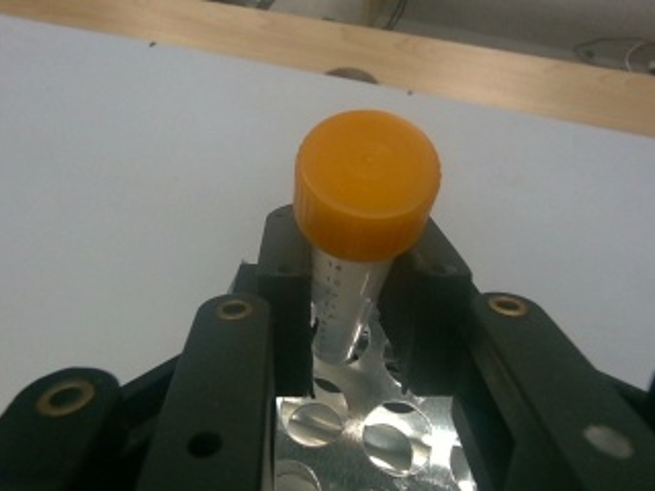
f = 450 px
When the spot at pixel [336, 33] and the spot at pixel [553, 54] are compared by camera distance, the farther is the spot at pixel [553, 54].
The estimated depth of the spot at pixel [86, 297] from the camera is 221 mm.
The spot at pixel [52, 150] appears at a camera distance of 277 mm.
Between the spot at pixel [344, 41] and the spot at pixel [531, 195], the one that comes first in depth is the spot at pixel [531, 195].
As the crow flies, the spot at pixel [574, 328] to the spot at pixel [531, 195] is 83 mm.
